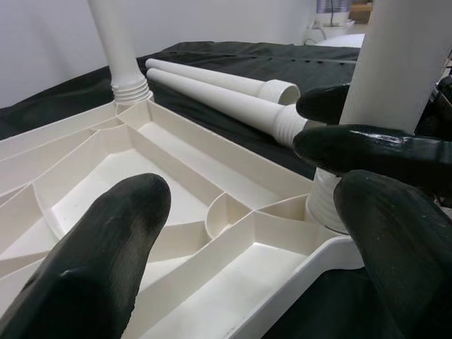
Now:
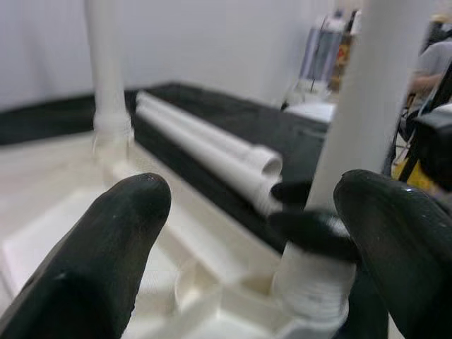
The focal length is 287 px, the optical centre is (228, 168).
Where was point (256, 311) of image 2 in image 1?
[290, 232]
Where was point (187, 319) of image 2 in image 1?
[221, 246]
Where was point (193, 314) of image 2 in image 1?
[226, 241]
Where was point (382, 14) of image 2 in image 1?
out of view
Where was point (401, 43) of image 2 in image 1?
out of view
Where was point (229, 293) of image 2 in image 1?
[261, 219]
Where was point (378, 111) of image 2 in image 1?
out of view
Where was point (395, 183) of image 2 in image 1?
on the gripper
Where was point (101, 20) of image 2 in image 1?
out of view
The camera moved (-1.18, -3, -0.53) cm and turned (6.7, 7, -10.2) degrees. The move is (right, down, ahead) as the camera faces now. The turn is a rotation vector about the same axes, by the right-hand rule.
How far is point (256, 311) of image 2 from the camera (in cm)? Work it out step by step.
Same point in image 1: (290, 232)
Lens distortion: small
Corrected for the turn = (290, 232) rotated by (-6.7, -7, 10.2) degrees = (240, 274)
Shift in y = 274 - 311 = -37 px
Pixels from centre = 274 - 168 = 106 px
Depth = (focal length * move down - pixels from centre * move ahead) / shift = (287 * (-3) - 106 * (-0.53)) / (-37) = (-861 - (-56.18)) / (-37) = -804.82 / (-37) = 21.8 cm
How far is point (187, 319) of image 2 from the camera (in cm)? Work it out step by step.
Same point in image 1: (221, 246)
Lens distortion: small
Corrected for the turn = (221, 246) rotated by (-6.7, -7, 10.2) degrees = (167, 279)
Shift in y = 279 - 319 = -40 px
Pixels from centre = 279 - 168 = 111 px
Depth = (focal length * move down - pixels from centre * move ahead) / shift = (287 * (-3) - 111 * (-0.53)) / (-40) = (-861 - (-58.83)) / (-40) = -802.17 / (-40) = 20.1 cm
